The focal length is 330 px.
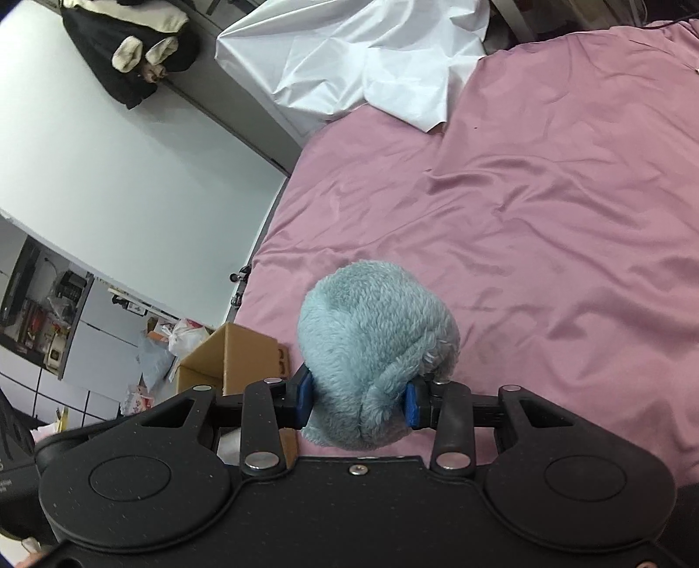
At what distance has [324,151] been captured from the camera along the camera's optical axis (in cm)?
56.4

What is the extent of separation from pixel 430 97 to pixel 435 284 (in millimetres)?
291

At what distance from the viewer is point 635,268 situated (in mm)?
157

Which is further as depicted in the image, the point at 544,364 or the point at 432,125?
the point at 432,125

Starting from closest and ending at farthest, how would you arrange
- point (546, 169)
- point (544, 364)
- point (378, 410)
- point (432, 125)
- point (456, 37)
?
point (378, 410)
point (544, 364)
point (546, 169)
point (432, 125)
point (456, 37)

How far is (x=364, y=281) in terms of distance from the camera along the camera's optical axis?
0.401ft

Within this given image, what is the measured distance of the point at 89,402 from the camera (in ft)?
6.15

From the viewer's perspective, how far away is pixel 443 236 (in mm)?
302

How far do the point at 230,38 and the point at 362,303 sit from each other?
778mm

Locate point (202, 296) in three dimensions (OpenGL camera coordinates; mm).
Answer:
(-683, -34, -1315)

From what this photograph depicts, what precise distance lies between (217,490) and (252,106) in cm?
148.3

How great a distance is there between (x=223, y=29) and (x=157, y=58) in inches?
10.11

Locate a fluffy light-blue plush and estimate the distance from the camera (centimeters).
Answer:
(376, 345), 11.1 centimeters

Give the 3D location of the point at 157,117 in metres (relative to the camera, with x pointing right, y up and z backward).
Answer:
(-0.891, 0.755, -1.097)

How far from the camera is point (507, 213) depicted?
262mm

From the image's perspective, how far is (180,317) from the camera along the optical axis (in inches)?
52.50

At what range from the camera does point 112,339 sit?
5.981 ft

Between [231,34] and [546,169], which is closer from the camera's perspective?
[546,169]
